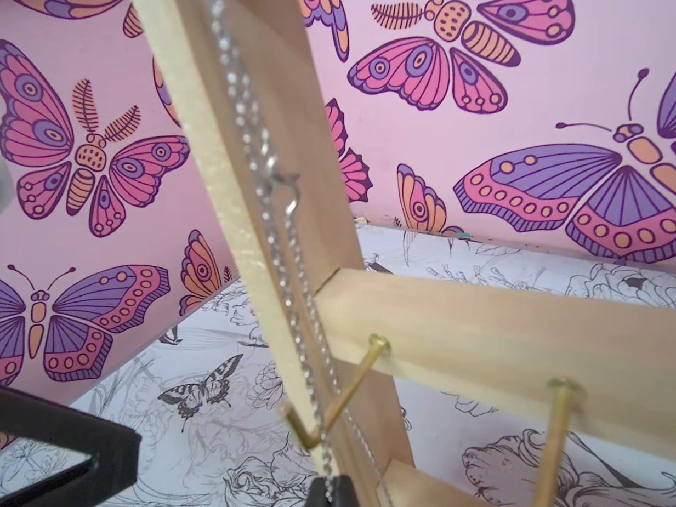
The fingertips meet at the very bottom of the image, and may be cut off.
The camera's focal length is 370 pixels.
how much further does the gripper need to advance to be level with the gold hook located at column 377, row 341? ~0.014 meters.
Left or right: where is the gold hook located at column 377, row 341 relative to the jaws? Right.
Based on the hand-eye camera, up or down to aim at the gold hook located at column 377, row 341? Up.
